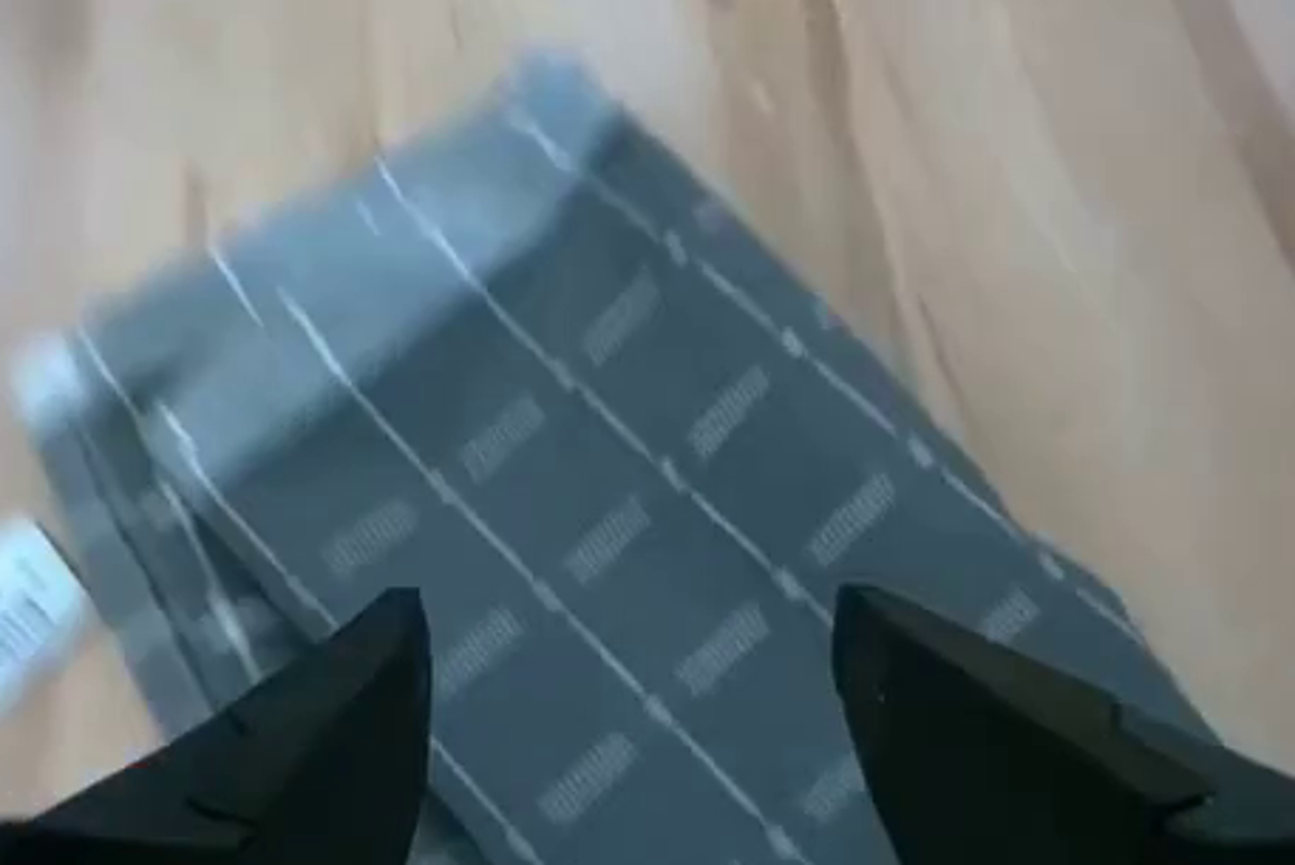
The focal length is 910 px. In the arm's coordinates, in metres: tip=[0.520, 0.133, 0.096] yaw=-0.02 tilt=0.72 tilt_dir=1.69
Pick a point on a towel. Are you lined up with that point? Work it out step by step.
Towel: pixel (613, 458)
Where the gripper would land, going straight down: (643, 698)
Error right in the picture ≈ -0.004 m
Error up in the picture ≈ 0.046 m
Picture right, in the arm's axes = (cos(yaw), sin(yaw)) = (cos(-0.02), sin(-0.02)) = (1.000, -0.020)
Picture up, in the arm's axes = (-sin(yaw), cos(yaw)) = (0.020, 1.000)
Move = error right × picture right + error up × picture up = -0.004 × (1.000, -0.020) + 0.046 × (0.020, 1.000) = (-0.003, 0.046) m
New position = tip + move = (0.520, 0.133) + (-0.003, 0.046) = (0.517, 0.179) m
Length of the move = √((-0.003)² + 0.046²) = 0.046 m
Lined up (within 0.02 m)? 0.046 ≥ 0.02, so no
